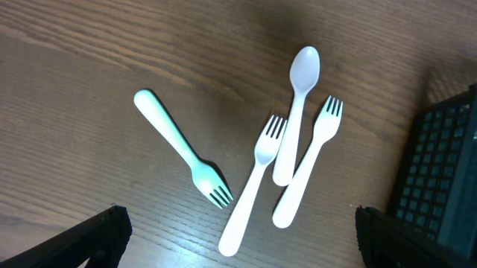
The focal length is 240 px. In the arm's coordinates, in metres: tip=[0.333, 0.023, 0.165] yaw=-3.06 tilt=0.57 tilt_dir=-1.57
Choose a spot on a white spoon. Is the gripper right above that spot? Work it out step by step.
White spoon: pixel (305, 65)
Spot straight below the gripper: (229, 182)
Error right in the picture ~ 0.083 m
Error up in the picture ~ 0.131 m
Picture right, in the arm's axes = (cos(yaw), sin(yaw)) = (cos(-3.06), sin(-3.06)) = (-0.997, -0.082)
Picture up, in the arm's axes = (-sin(yaw), cos(yaw)) = (0.082, -0.997)
Move = error right * picture right + error up * picture up = 0.083 * (-0.997, -0.082) + 0.131 * (0.082, -0.997) = (-0.072, -0.137) m
Goal = tip + move = (0.333, 0.023) + (-0.072, -0.137) = (0.261, -0.114) m
Distance to move = sqrt((-0.072)**2 + (-0.137)**2) = 0.155 m
Lined up (within 0.02 m)? 0.155 >= 0.02, so no
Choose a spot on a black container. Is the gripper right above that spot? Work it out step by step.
Black container: pixel (433, 203)
Spot straight below the gripper: (229, 182)
Error right in the picture ~ 0.180 m
Error up in the picture ~ -0.012 m
Picture right, in the arm's axes = (cos(yaw), sin(yaw)) = (cos(-3.06), sin(-3.06)) = (-0.997, -0.082)
Picture up, in the arm's axes = (-sin(yaw), cos(yaw)) = (0.082, -0.997)
Move = error right * picture right + error up * picture up = 0.180 * (-0.997, -0.082) + (-0.012) * (0.082, -0.997) = (-0.180, -0.003) m
Goal = tip + move = (0.333, 0.023) + (-0.180, -0.003) = (0.153, 0.020) m
Distance to move = sqrt((-0.180)**2 + (-0.003)**2) = 0.180 m
Lined up (within 0.02 m)? 0.180 >= 0.02, so no
